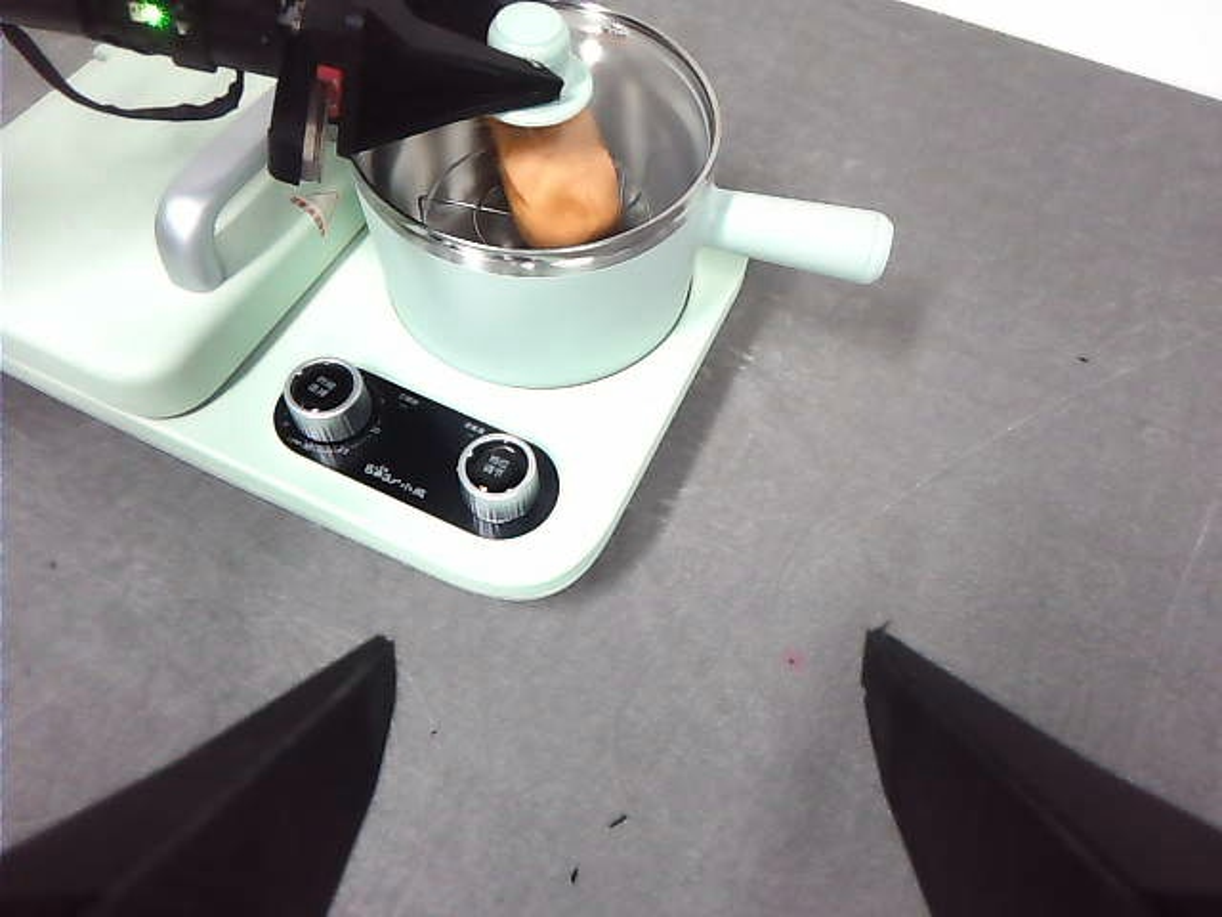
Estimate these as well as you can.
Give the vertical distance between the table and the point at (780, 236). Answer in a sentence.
The point at (780, 236) is 0.112 m above the table.
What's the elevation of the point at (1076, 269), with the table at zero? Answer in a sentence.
Relative to the table, the height of the point at (1076, 269) is 0.000 m.
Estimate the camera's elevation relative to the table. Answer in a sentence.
The camera is 0.389 m above the table.
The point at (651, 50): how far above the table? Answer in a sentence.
The point at (651, 50) is 0.154 m above the table.
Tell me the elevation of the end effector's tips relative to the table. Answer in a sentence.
The tool tip's height over the table is 0.268 m.
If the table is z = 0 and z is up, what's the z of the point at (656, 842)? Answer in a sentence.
Relative to the table, the height of the point at (656, 842) is 0.000 m.
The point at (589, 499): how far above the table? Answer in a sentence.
Relative to the table, the height of the point at (589, 499) is 0.054 m.
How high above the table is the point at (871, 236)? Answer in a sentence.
Relative to the table, the height of the point at (871, 236) is 0.119 m.
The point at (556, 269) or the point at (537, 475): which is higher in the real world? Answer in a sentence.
The one that's higher is the point at (556, 269).
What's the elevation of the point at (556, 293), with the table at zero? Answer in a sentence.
Measured up from the table, the point at (556, 293) is at 0.122 m.
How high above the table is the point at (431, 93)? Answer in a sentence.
The point at (431, 93) is 0.178 m above the table.
